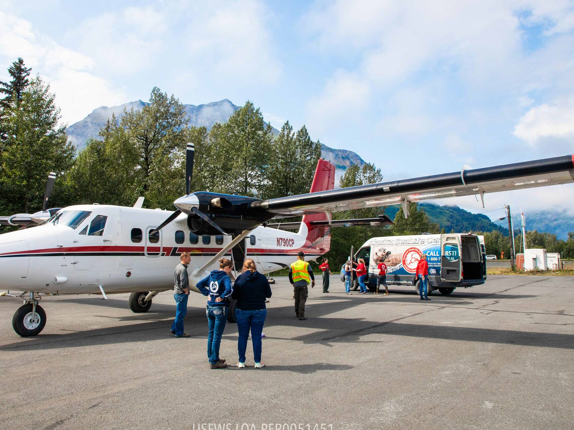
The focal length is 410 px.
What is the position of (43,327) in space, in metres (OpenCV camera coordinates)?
(-5.09, 2.34, 8.27)

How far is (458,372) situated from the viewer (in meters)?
6.12

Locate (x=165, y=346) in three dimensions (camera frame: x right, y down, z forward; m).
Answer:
(-2.28, 2.47, 7.59)

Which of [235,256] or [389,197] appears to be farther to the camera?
[235,256]

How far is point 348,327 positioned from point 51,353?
6292 millimetres

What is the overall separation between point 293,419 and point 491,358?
4301 millimetres

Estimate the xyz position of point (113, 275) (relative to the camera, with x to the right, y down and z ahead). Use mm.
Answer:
(-4117, 1426, 9468)

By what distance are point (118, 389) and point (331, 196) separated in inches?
249

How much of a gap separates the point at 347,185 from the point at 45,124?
1475 inches

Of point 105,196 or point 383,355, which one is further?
point 105,196

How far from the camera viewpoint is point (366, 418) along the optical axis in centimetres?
429

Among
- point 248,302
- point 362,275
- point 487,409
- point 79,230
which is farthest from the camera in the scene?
point 362,275

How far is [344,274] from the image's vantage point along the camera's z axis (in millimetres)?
21354

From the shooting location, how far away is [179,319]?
27.8 ft

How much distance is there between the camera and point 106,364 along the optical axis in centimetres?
626

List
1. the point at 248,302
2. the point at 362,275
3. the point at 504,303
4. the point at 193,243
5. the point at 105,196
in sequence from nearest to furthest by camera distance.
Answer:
the point at 248,302
the point at 193,243
the point at 504,303
the point at 362,275
the point at 105,196

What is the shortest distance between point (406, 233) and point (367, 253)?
43.0 m

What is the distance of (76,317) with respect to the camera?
1109cm

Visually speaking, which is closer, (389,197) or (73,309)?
(389,197)

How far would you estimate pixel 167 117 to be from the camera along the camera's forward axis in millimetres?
41379

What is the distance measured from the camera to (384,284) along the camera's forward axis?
20.2m

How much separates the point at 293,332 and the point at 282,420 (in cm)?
506

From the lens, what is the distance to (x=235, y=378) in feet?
18.3
